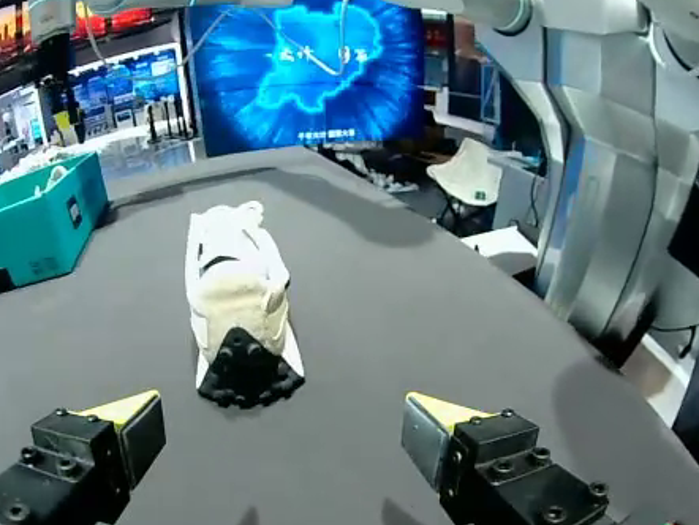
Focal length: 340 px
Question: How far off is the point at (317, 350) from whoever took this picture? Use m.
Answer: Around 0.306 meters

Question: In terms of distance from the camera, does the point at (555, 288) exceed the point at (181, 90)? (Y/N)
Answer: N

Question: In this picture, how far from the camera is the point at (309, 427)? Use m.
Answer: Around 0.233 meters

Question: Which object has the greater depth, the point at (230, 193) or the point at (332, 90)?
Answer: The point at (332, 90)

